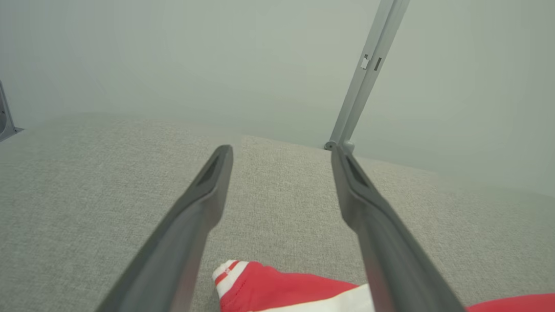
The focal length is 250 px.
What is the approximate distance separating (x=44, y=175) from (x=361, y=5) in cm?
66.8

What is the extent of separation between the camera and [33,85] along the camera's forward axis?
658 millimetres

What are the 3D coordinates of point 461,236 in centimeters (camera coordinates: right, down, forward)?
(23.0, 10.1, 31.7)

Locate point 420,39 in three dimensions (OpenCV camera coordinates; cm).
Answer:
(36.8, -30.0, 62.0)

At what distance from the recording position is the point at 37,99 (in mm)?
683

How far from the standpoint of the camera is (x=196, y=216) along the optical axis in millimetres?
75

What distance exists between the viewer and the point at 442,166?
83.5 cm

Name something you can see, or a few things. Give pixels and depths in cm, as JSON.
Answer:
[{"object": "grey pole", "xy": [376, 56], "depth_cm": 64.3}]

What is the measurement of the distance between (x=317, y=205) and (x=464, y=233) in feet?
0.65

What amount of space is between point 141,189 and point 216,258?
11.6 centimetres

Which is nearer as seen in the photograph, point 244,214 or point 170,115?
point 244,214

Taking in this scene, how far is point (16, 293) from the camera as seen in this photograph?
168 mm

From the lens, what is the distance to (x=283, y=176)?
339 mm

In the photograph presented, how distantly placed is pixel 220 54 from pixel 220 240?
526 millimetres

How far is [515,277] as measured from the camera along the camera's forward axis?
10.98 inches

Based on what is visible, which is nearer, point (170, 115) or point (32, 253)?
point (32, 253)

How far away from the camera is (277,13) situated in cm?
57.7

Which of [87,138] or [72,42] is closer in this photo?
[87,138]
